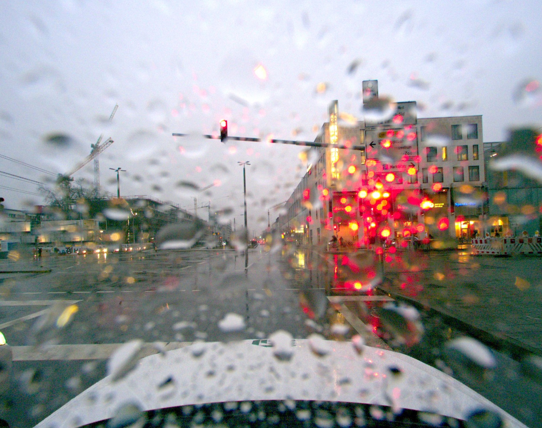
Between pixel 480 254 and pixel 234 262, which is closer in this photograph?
pixel 480 254

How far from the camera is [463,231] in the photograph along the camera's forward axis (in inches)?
1868

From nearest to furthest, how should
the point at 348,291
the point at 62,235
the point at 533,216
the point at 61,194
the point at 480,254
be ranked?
1. the point at 348,291
2. the point at 533,216
3. the point at 480,254
4. the point at 62,235
5. the point at 61,194

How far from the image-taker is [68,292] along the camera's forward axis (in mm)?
7687

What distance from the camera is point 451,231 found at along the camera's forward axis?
146ft

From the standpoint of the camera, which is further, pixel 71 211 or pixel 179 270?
pixel 71 211

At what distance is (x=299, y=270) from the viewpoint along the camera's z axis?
2195 inches

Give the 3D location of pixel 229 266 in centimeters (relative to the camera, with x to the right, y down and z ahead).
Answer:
(-610, 775, 3895)

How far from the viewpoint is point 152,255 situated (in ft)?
137

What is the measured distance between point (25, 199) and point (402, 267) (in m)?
16.2

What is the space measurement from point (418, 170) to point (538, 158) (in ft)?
186

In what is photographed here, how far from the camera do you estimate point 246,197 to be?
4639cm

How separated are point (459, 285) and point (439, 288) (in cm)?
78

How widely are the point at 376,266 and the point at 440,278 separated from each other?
7.91ft

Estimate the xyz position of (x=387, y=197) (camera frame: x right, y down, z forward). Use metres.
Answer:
(19.83, -2.63, 45.52)

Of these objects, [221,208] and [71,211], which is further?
[71,211]

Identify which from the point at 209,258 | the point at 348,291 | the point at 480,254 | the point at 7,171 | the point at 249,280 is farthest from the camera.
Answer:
the point at 209,258

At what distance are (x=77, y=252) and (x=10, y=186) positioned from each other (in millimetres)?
53554

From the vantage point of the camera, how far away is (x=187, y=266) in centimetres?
1477

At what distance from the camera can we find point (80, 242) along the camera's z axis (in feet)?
196

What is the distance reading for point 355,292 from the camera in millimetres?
7152

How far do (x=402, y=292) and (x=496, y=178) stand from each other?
5588 centimetres

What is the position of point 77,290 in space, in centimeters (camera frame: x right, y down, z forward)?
(-569, 224, 769)
